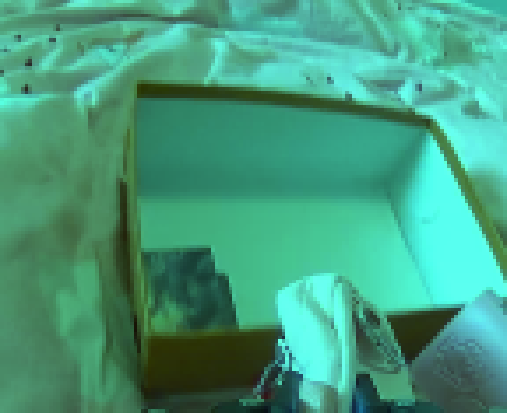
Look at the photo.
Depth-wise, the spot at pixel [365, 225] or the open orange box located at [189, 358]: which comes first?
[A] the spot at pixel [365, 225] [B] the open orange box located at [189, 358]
[B]
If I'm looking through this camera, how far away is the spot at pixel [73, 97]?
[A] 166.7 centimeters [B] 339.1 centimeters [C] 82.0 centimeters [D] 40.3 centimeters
[D]
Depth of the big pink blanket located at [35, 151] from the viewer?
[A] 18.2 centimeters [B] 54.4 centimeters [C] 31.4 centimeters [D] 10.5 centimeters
[C]
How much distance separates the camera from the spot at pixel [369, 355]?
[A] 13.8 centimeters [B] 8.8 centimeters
[A]
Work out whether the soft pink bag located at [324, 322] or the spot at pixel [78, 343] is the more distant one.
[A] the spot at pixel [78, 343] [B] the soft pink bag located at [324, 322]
[A]
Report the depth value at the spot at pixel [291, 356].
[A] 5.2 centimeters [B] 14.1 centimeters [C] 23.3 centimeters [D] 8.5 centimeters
[B]
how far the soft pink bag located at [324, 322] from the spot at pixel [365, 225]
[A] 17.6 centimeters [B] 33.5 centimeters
[B]
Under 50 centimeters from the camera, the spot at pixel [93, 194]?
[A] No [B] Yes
[B]
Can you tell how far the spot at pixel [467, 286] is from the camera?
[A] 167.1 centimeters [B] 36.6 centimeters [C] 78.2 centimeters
[B]
